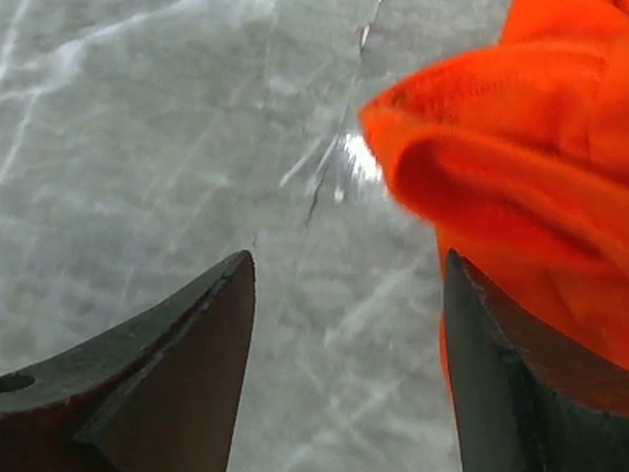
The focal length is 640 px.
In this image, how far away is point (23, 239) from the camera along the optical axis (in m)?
0.294

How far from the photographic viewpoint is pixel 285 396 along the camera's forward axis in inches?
10.46

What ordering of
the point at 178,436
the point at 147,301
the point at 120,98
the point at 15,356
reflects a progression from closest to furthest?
the point at 178,436
the point at 120,98
the point at 147,301
the point at 15,356

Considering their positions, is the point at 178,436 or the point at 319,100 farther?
the point at 319,100

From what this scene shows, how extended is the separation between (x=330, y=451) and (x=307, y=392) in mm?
27

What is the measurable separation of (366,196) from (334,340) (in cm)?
6.0

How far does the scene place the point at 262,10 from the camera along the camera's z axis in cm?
21.7

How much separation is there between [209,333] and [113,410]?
0.039 m

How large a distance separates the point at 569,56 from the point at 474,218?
48 millimetres

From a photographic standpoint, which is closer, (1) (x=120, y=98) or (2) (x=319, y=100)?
(2) (x=319, y=100)

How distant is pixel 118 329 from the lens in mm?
104

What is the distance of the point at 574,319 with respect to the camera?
167 mm

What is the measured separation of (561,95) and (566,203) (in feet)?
0.095

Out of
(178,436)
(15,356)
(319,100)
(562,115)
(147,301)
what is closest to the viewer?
(178,436)

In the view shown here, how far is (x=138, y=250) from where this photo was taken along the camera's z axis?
271mm

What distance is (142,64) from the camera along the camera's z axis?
242 millimetres

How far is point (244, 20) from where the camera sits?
0.724 feet

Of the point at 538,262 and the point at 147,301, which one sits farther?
the point at 147,301

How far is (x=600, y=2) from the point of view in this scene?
16.4 cm

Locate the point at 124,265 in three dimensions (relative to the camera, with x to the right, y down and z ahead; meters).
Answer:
(-0.078, 0.012, 0.276)

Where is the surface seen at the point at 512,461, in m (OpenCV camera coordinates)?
(0.023, 0.027, 0.076)

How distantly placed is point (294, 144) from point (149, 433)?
0.155 meters

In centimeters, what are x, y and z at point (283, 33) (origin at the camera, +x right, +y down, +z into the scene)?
(-1.1, -6.9, 21.7)
